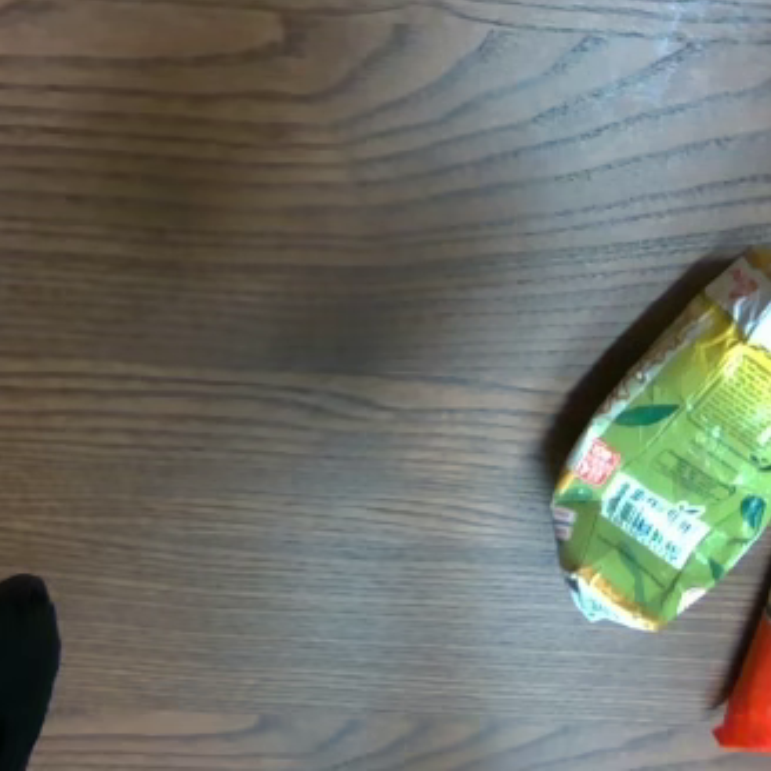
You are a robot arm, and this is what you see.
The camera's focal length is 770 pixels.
Where's the green packet relative to the claw, left or right? Format: JSON -> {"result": "right"}
Can you tell how far the green packet is from the camera? (in inches) Format: JSON -> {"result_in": 9.6}
